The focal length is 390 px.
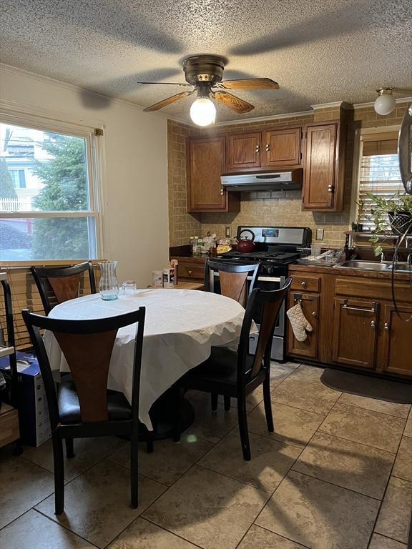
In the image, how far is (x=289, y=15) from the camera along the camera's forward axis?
1.99 m

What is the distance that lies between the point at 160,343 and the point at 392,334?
2082 mm

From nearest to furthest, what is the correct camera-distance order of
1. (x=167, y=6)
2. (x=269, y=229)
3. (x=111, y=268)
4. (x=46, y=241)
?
(x=167, y=6) < (x=111, y=268) < (x=46, y=241) < (x=269, y=229)

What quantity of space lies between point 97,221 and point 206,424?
6.37ft

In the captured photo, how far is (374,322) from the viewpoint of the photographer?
125 inches

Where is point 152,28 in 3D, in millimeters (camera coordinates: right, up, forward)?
(-290, 1337, 2146)

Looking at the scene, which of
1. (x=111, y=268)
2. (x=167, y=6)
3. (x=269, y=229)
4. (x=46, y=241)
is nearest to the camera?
(x=167, y=6)

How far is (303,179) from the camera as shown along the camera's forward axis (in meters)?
3.81

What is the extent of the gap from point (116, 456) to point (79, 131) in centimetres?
248

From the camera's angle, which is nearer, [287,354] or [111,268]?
[111,268]

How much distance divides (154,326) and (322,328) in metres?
1.92

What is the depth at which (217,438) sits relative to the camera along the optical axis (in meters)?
2.40

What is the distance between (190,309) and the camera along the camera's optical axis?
7.70ft

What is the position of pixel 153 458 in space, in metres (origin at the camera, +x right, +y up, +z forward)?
(-0.29, -1.02, 2.18)

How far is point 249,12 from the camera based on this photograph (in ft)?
6.46

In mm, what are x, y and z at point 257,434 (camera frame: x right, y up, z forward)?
(320, -990, 2432)

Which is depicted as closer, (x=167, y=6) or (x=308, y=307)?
(x=167, y=6)

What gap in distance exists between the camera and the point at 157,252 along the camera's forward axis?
4117mm

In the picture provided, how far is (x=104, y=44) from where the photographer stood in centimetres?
235

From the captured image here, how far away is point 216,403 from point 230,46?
2.30 m

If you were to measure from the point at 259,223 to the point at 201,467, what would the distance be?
2.87m

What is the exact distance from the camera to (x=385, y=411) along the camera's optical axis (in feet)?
8.98

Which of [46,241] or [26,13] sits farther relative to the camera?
[46,241]
